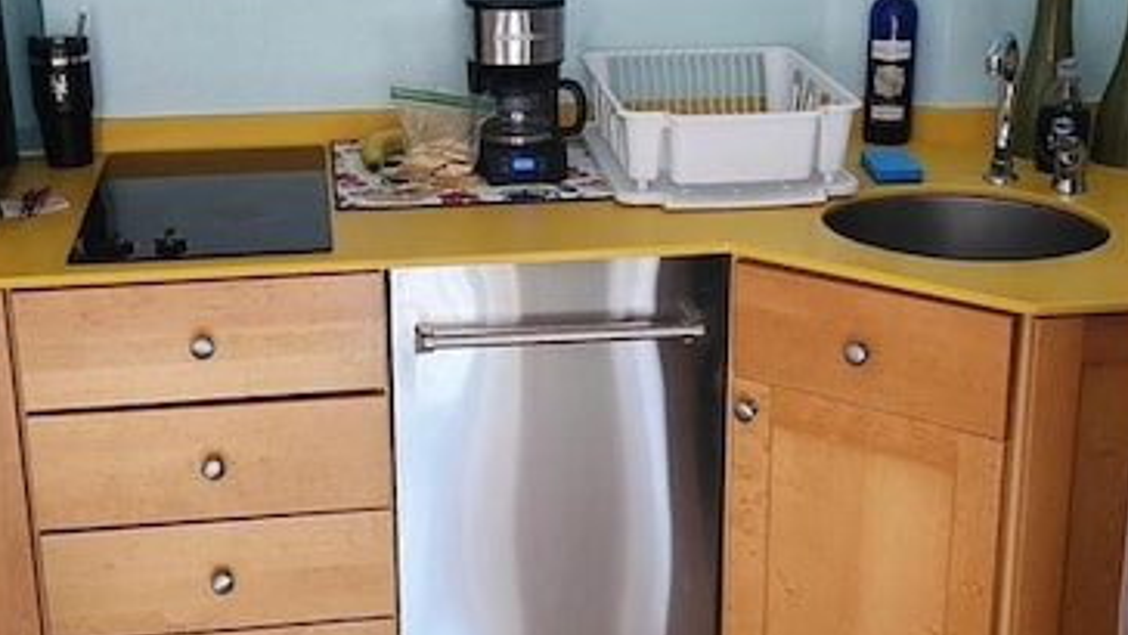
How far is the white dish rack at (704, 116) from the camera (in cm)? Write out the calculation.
Opposite edges: (589, 130), (855, 123)
True size: about 37.0 cm
Apparent size = sqrt((855 - 589)^2 + (130 - 123)^2) = 266 px
Focal length: about 1720 px
Distance from the camera = focal length * true size / apparent size = 1720 * 37.0 / 266 = 239.2 cm
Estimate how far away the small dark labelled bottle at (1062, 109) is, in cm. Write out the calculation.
Opposite edges: (1057, 61), (1054, 177)
True size: about 16.6 cm
Apparent size = sqrt((1057 - 1054)^2 + (177 - 61)^2) = 116 px
Distance from the camera = focal length * true size / apparent size = 1720 * 16.6 / 116 = 246.1 cm
